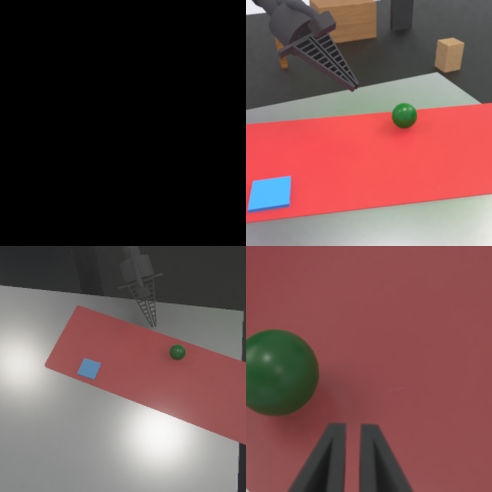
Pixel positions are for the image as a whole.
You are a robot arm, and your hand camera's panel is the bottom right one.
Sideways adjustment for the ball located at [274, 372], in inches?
1.4 inches to the left
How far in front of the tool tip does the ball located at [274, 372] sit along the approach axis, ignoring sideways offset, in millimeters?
63 millimeters
